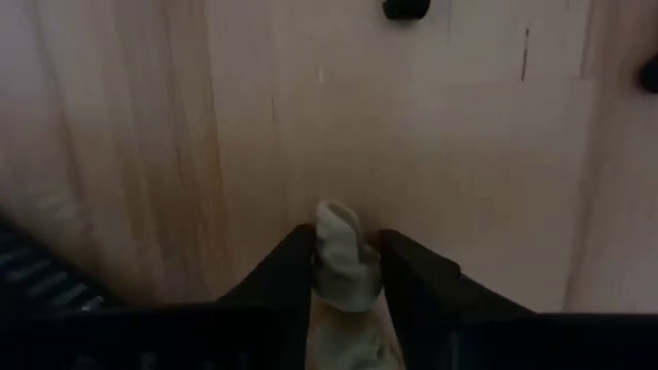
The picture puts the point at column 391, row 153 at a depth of 10.3 cm.
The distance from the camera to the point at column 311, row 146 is 10.4 cm.
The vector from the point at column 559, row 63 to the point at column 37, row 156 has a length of 16.4 cm.
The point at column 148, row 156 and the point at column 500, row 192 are 11.3 cm apart.
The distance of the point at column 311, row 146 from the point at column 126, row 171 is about 6.1 cm.
